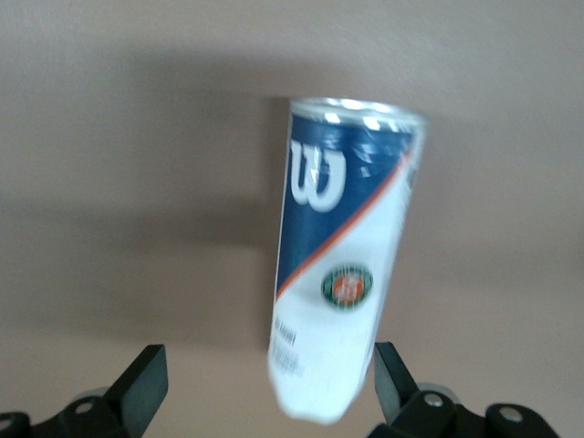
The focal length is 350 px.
Q: Estimate the distance between the fingertips and the can.
A. 0.461 metres B. 0.100 metres C. 0.215 metres D. 0.047 metres
A: B
